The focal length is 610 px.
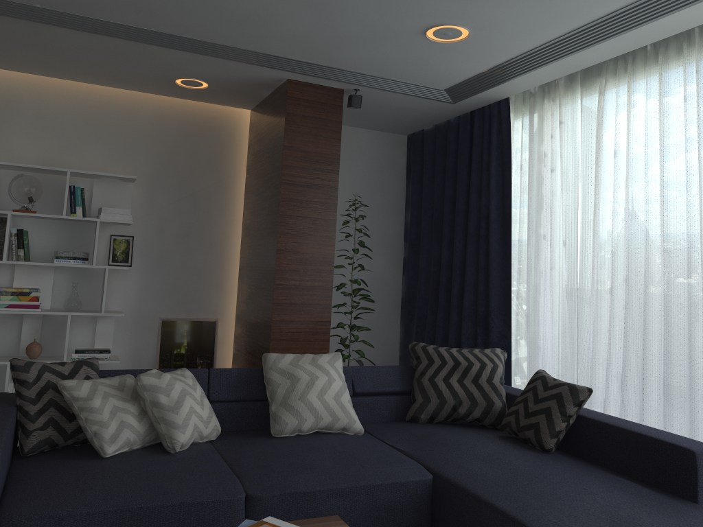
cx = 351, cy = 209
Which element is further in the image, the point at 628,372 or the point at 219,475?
the point at 628,372

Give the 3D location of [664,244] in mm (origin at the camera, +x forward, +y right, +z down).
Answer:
(3370, 1738, 196)

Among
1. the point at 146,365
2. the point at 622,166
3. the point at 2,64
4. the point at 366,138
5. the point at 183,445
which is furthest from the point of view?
the point at 366,138

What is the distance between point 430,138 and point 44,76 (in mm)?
3326

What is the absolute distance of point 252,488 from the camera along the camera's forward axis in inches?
92.7

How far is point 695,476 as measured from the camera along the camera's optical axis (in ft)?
8.06

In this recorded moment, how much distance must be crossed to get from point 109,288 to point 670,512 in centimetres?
417

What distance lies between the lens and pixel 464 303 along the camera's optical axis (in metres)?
4.89

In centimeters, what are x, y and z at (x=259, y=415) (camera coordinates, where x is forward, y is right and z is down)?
(320, -49, 109)

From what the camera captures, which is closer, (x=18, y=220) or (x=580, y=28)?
(x=580, y=28)

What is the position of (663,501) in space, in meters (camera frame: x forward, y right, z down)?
(2.37, 1.22, 1.15)

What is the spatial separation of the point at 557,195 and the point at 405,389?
5.64 ft

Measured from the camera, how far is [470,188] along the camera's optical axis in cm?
498

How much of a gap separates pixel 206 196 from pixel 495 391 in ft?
9.97

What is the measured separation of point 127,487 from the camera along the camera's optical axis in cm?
222

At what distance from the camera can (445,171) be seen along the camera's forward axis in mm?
5451

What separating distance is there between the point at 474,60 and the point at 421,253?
7.15 ft

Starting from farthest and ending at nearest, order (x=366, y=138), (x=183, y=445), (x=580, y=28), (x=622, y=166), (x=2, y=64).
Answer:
1. (x=366, y=138)
2. (x=2, y=64)
3. (x=622, y=166)
4. (x=580, y=28)
5. (x=183, y=445)

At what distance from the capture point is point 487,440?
307 cm

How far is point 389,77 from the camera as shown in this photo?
14.2 feet

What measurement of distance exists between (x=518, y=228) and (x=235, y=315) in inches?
100

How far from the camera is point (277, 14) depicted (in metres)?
3.38

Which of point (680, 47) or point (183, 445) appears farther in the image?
point (680, 47)
